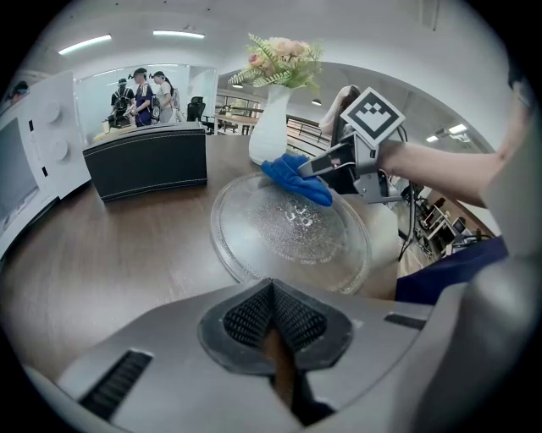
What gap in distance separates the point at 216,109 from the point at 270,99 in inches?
201.60

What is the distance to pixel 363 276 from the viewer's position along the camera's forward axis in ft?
0.473

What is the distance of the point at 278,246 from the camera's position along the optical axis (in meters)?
0.151

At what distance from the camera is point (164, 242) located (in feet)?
0.401

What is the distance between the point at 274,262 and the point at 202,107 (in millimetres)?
4206

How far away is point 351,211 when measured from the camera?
0.816 feet

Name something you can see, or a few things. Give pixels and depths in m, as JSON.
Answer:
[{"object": "plate", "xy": [255, 258], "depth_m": 0.134}, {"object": "cloth", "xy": [298, 180], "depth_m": 0.219}]

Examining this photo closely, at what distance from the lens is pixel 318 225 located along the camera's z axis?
0.640 ft

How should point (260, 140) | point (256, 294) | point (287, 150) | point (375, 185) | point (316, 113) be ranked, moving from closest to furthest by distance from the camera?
point (256, 294) → point (375, 185) → point (260, 140) → point (287, 150) → point (316, 113)

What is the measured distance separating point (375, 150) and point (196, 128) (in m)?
0.255

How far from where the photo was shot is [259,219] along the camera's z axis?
17.6cm

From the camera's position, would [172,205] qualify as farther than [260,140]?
No

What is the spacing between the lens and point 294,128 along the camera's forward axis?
2344 millimetres

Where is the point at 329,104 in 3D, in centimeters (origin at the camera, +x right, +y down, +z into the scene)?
(207.3, -390.1, 334.8)

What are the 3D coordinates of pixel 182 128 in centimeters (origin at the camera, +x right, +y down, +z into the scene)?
(-12.8, -12.8, 14.3)

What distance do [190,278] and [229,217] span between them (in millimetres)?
88

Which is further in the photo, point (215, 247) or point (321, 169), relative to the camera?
point (321, 169)

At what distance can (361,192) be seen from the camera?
0.179 meters
